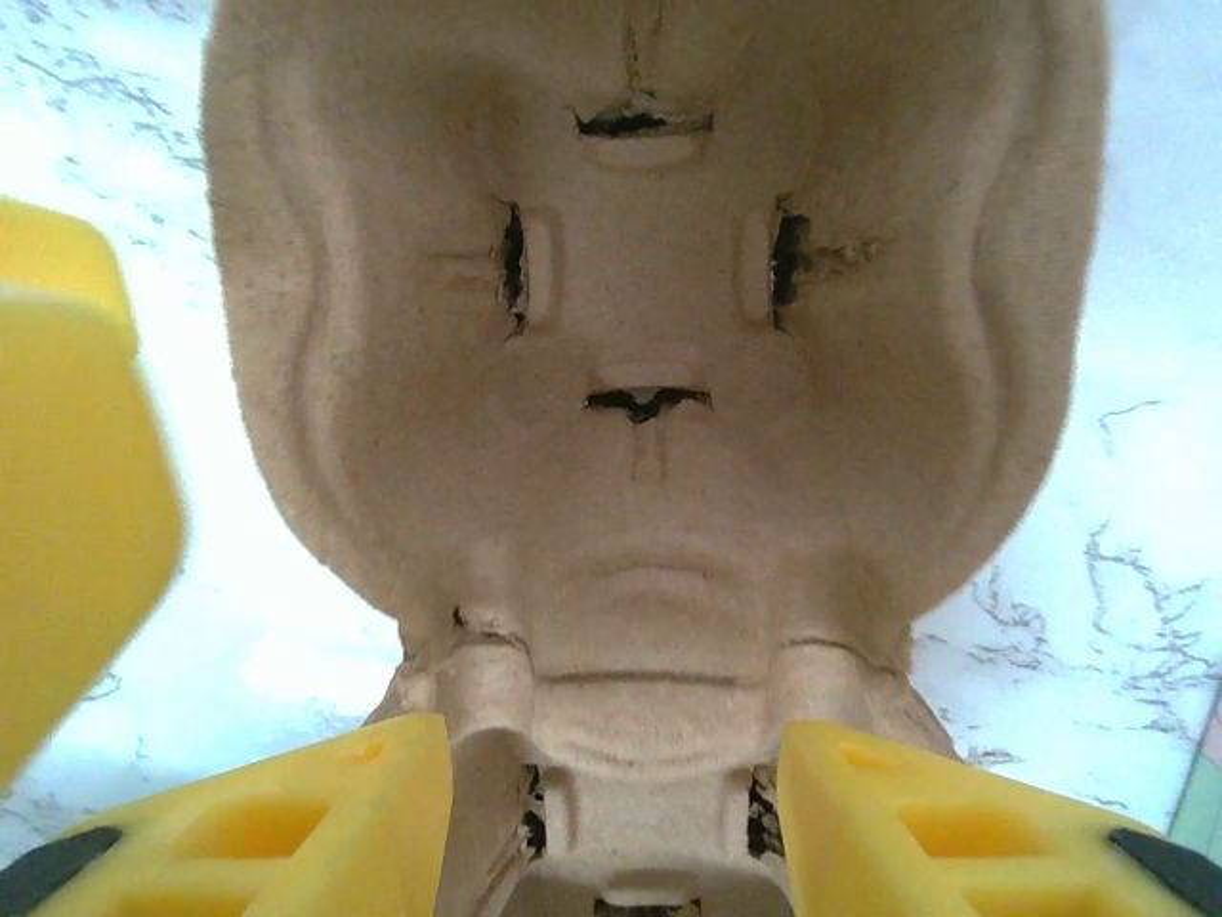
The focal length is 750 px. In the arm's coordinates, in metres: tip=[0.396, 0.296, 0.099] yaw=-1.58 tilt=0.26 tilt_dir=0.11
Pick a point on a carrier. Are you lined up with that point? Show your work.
Carrier: pixel (650, 342)
Spot straight below the gripper: (617, 719)
Offset right in the image: about 0.005 m
Offset up in the image: about 0.050 m
Image right, in the arm's axes = (cos(yaw), sin(yaw)) = (cos(-1.58), sin(-1.58)) = (-0.009, -1.000)
Image up, in the arm's axes = (-sin(yaw), cos(yaw)) = (1.000, -0.009)
Move = offset right * image right + offset up * image up = 0.005 * (-0.009, -1.000) + 0.050 * (1.000, -0.009) = (0.050, -0.005) m
Target = tip + move = (0.396, 0.296) + (0.050, -0.005) = (0.446, 0.291) m
Length of the move = sqrt(0.050^2 + (-0.005)^2) = 0.050 m
Lined up (within 0.02 m)? 0.050 >= 0.02, so no
